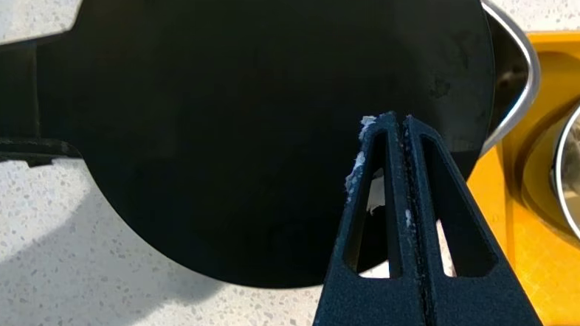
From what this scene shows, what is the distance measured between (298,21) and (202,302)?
9.05 inches

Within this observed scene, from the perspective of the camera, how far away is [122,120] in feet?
0.496

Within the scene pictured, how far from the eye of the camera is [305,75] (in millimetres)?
145

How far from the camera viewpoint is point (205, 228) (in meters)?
0.152

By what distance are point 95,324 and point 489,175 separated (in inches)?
10.79

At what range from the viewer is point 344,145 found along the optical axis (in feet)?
0.474

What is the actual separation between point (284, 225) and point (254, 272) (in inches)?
0.69

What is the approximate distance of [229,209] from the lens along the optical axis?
0.495ft

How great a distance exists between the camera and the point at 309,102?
0.476ft

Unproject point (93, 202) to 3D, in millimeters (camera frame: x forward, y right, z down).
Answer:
(326, -125, 25)

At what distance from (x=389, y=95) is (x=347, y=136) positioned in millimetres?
18

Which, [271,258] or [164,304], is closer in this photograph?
[271,258]

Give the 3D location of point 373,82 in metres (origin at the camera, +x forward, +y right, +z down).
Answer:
(0.142, 0.026, -0.025)

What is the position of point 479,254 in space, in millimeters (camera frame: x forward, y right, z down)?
(89, 37, 18)

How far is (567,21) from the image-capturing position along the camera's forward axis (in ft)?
0.967

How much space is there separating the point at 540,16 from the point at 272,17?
0.239 meters

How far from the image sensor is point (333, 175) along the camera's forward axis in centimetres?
14.6

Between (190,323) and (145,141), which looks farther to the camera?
(190,323)

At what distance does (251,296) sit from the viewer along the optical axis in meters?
0.319

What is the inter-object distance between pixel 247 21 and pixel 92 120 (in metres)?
0.056
